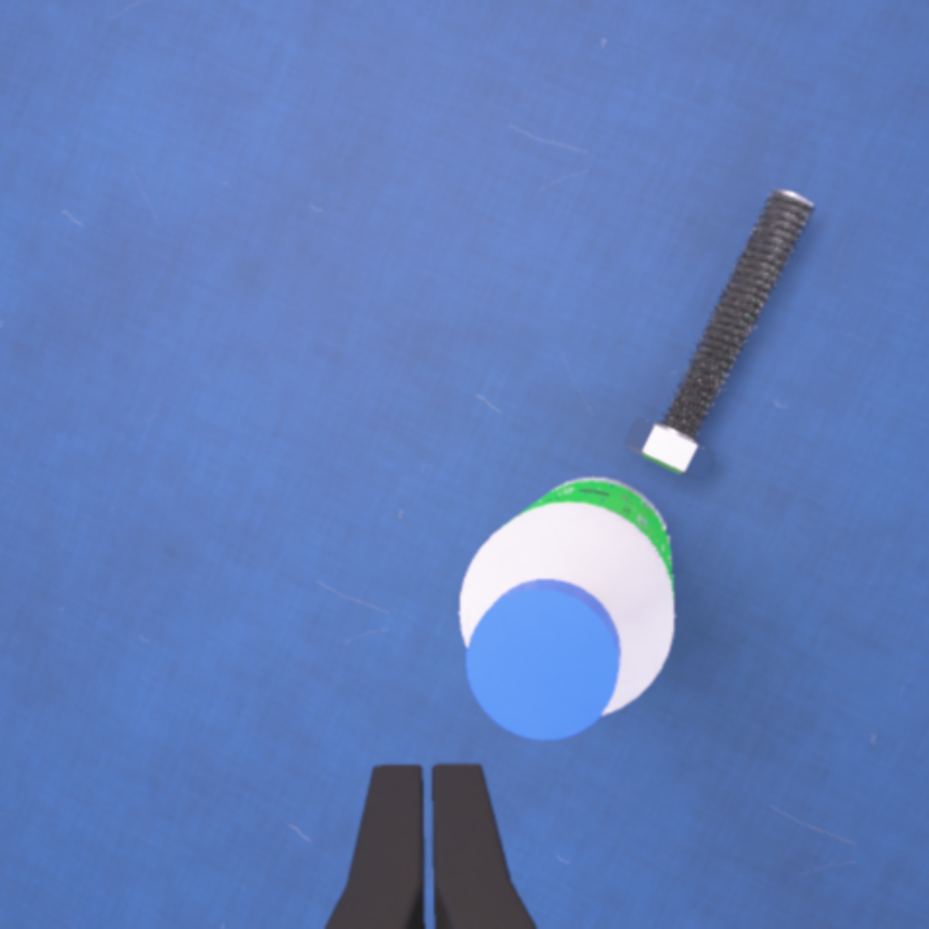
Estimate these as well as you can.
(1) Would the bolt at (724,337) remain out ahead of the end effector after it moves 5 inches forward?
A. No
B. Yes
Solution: B
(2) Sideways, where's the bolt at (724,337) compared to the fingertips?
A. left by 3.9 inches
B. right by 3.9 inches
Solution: B
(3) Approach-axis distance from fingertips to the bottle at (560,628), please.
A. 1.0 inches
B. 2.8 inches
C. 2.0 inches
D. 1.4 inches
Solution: B
